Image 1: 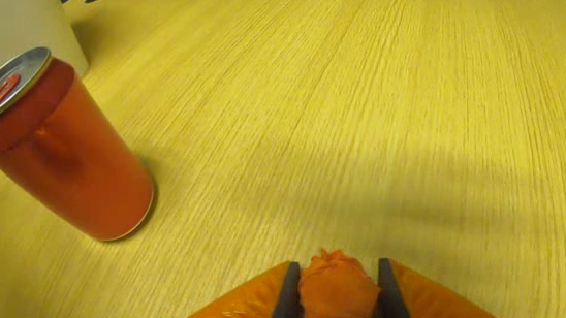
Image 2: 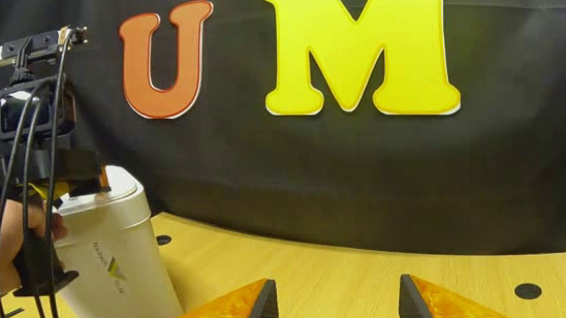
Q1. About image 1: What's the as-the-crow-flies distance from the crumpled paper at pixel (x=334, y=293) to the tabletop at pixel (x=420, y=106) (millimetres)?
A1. 153

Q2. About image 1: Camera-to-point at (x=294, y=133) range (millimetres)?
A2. 208

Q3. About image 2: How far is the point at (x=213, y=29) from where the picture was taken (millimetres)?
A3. 644

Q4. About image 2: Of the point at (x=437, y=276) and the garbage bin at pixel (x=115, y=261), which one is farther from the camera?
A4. point at (x=437, y=276)

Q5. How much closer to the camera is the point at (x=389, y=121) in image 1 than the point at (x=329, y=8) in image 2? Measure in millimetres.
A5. 325

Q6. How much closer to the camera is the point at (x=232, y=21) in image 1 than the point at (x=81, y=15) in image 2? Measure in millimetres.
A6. 524

